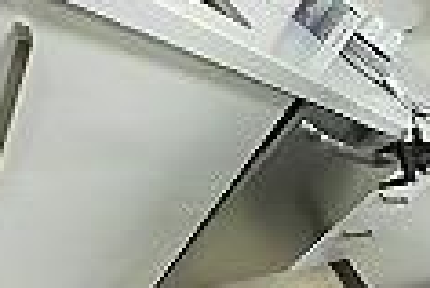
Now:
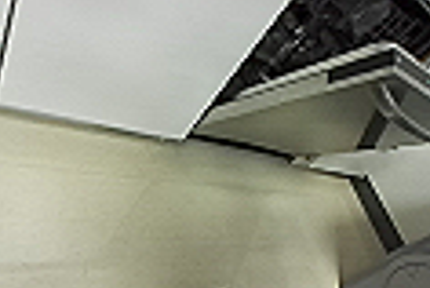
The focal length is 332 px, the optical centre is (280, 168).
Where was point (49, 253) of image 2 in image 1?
out of view
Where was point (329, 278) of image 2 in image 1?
out of view
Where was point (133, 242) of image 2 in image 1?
out of view
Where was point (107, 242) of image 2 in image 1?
out of view
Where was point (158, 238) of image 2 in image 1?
out of view
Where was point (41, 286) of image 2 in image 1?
out of view
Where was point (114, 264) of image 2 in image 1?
out of view
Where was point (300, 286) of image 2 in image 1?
out of view
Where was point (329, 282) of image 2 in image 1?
out of view
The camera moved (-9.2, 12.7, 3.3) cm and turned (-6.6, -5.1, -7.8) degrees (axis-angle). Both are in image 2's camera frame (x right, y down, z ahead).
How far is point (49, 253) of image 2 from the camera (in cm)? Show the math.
In image 1: out of view, so can't triangulate
Estimated depth ≈ 75.7 cm
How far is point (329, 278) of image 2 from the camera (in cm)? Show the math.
In image 1: out of view, so can't triangulate
Estimated depth ≈ 130.5 cm
